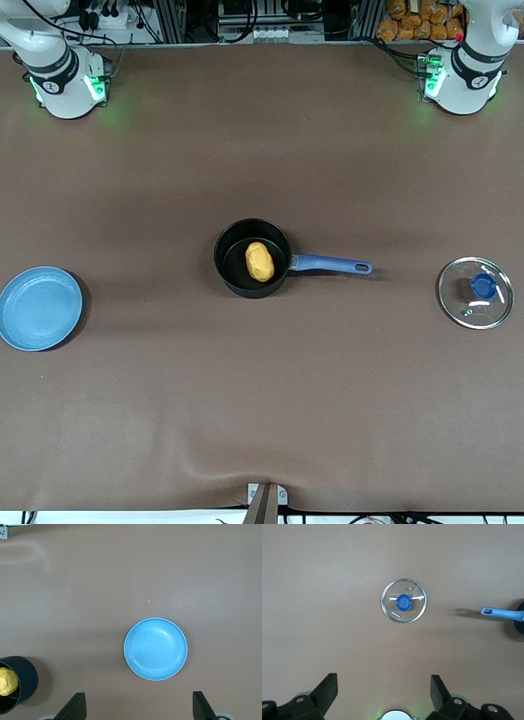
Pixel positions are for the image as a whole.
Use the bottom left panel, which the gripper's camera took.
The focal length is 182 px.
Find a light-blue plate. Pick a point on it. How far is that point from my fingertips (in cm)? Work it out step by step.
Where the fingertips would meet: pixel (139, 694), depth ≈ 16.4 cm
Light-blue plate: pixel (156, 648), depth ≈ 58.3 cm
Forward = object depth − fingertip depth = 58.3 − 16.4 = 41.9 cm
Right of the fingertips ≈ 2.6 cm
Down from the fingertips ≈ 0.5 cm
Distance = √(forward² + right² + down²) = √(41.9² + 2.6² + 0.5²) = 42.0 cm
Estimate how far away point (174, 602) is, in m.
0.58
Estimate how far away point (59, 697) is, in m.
0.63
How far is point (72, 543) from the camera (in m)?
0.59
